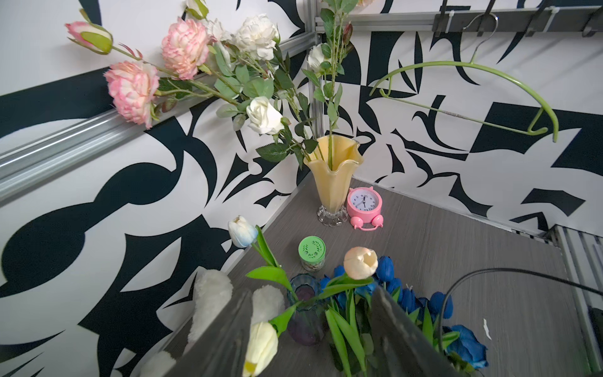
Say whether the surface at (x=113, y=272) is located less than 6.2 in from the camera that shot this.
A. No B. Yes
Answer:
A
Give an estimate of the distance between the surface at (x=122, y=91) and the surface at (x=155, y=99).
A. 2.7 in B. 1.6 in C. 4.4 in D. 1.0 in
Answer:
B
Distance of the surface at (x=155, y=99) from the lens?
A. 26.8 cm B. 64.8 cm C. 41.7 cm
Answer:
A
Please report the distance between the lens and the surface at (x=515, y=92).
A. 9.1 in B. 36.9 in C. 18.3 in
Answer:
C
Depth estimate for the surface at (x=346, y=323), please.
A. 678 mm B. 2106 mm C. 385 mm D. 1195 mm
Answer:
C
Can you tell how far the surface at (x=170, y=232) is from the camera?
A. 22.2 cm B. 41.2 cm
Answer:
B
